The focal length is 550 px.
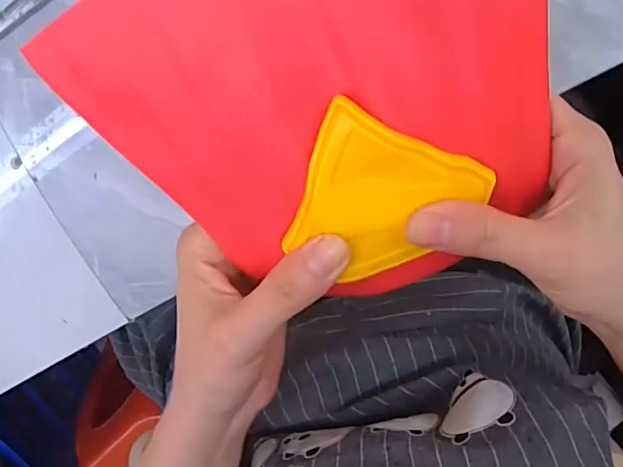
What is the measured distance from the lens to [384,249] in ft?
0.711

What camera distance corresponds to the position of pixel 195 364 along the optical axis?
0.241m

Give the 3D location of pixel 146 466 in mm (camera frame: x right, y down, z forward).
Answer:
(-93, 127, 275)

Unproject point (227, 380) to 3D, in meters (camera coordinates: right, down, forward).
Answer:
(-0.036, 0.062, 0.226)

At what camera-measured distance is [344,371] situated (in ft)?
1.105

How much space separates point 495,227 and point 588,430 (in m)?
0.115

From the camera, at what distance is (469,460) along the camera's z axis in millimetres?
225

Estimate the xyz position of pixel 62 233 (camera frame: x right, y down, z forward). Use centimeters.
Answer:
(-15.8, 0.1, 32.4)

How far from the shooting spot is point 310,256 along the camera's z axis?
0.691 ft

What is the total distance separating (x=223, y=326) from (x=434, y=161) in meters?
0.106

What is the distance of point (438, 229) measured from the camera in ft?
0.655

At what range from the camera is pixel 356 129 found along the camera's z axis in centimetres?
19.2

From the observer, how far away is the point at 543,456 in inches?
8.37

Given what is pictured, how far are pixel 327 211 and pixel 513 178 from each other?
0.076 m

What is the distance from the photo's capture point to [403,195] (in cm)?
20.4
